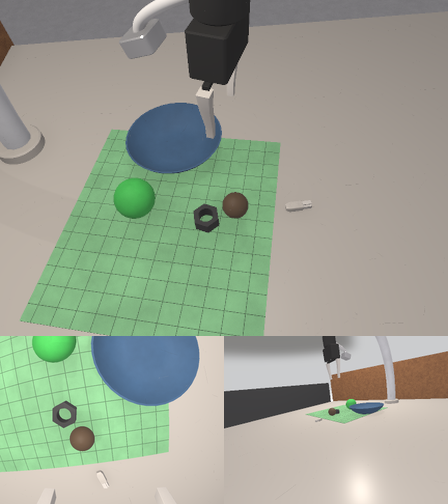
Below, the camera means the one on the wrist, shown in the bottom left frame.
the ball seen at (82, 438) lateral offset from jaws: left: 2.8 centimetres
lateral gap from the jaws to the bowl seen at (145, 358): right: 7.8 centimetres
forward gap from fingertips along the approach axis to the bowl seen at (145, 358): 19.0 centimetres
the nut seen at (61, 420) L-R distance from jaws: left: 6.6 centimetres
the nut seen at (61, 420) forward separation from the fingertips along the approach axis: 17.7 centimetres
